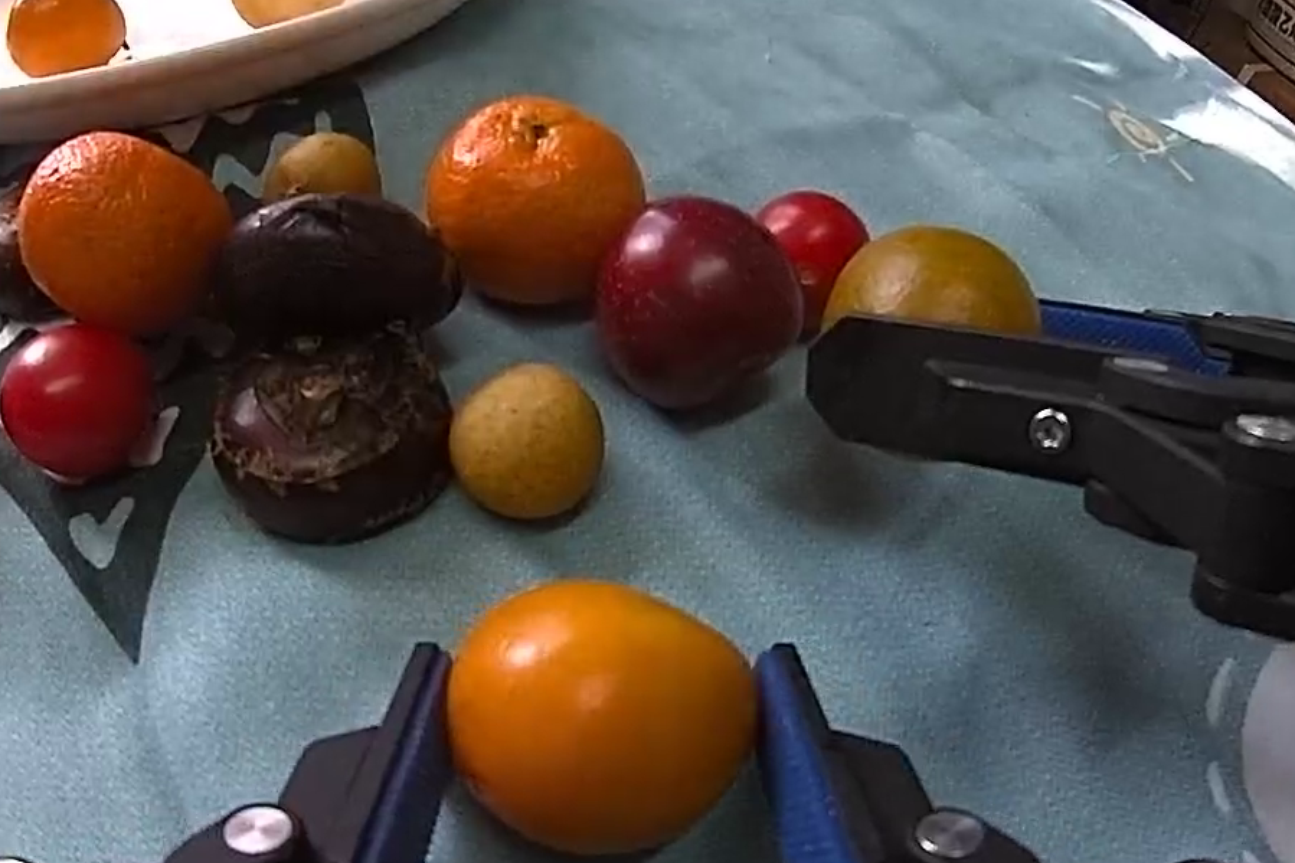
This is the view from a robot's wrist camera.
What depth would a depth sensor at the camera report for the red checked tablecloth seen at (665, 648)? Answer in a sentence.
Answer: I don't see a red checked tablecloth.
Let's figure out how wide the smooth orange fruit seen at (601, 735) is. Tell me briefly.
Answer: Best guess: 3.9 centimeters.
